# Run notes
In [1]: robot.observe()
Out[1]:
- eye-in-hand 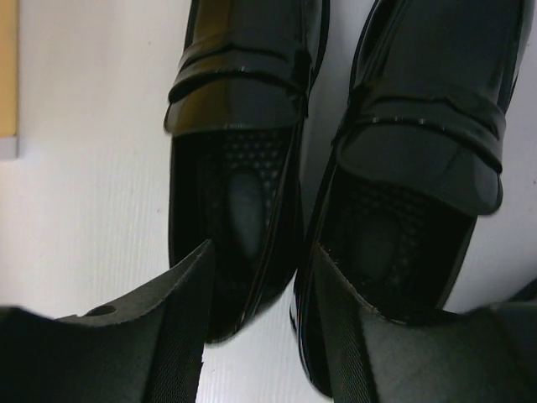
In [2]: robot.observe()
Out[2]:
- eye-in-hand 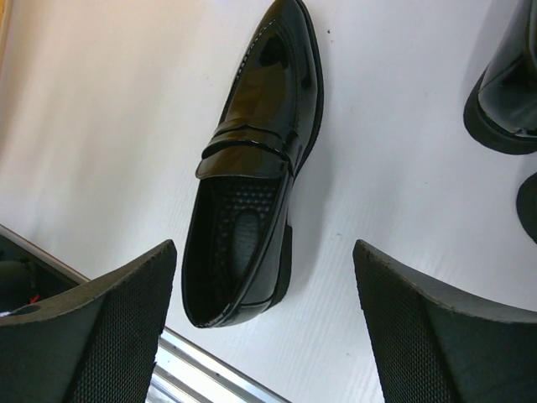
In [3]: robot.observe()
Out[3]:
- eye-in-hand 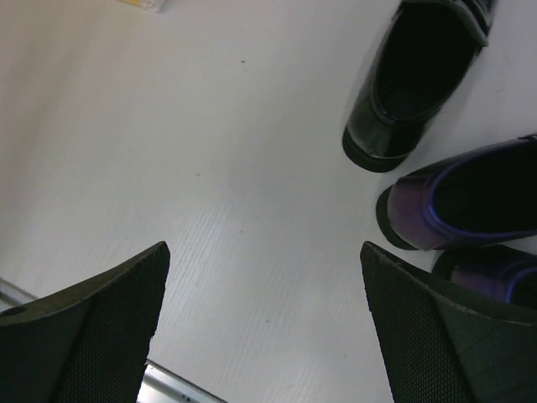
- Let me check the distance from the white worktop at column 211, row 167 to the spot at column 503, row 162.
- 276 millimeters
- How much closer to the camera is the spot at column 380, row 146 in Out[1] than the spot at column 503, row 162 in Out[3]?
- 103 millimeters
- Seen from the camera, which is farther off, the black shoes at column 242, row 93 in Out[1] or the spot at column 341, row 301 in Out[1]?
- The black shoes at column 242, row 93 in Out[1]
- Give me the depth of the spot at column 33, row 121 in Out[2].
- 456 millimeters
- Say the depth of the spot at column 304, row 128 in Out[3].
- 368 millimeters
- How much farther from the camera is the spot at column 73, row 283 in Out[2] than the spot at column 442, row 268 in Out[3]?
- 84 millimeters
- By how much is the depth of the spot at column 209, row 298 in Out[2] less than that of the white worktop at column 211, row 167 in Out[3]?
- 115 millimeters
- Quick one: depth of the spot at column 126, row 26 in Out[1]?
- 272 millimeters
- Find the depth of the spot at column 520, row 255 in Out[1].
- 234 millimeters
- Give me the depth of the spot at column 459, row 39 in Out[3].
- 279 millimeters
